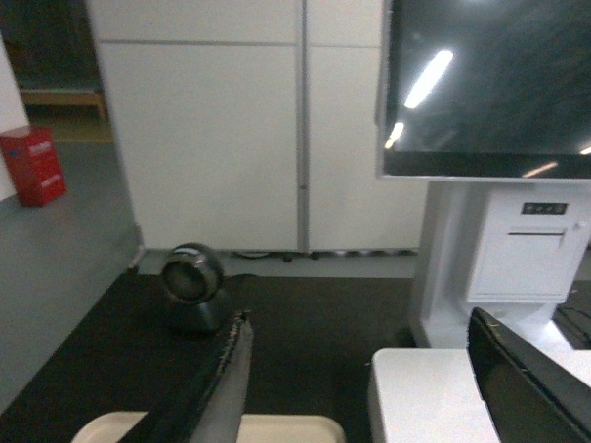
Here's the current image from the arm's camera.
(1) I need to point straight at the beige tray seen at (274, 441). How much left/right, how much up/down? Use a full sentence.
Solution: The in-plane displacement between the gripper axis and the beige tray seen at (274, 441) amounts to 6.1 cm left and 34.7 cm down.
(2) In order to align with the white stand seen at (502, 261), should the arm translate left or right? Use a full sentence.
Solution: To bring the tool in line with the white stand seen at (502, 261), nudge it right.
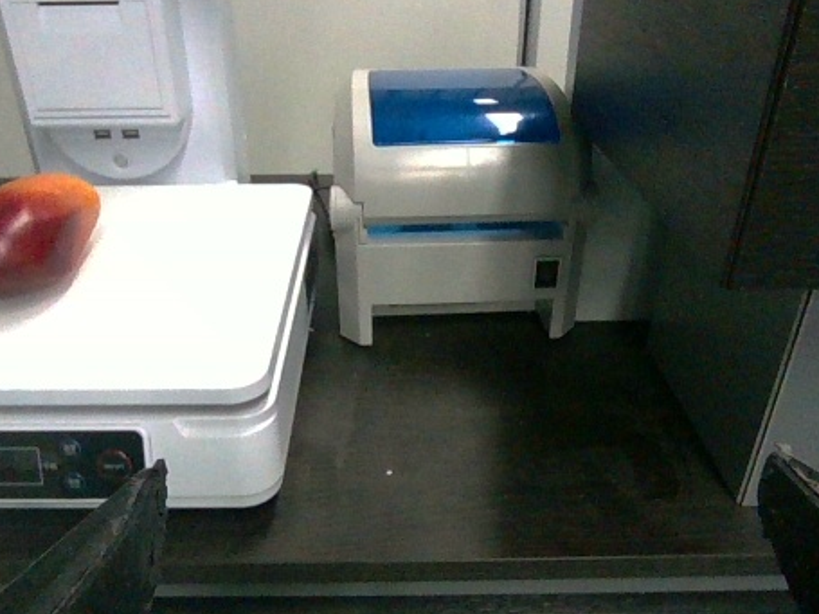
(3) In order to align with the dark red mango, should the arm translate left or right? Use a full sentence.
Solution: To bring the tool in line with the dark red mango, nudge it left.
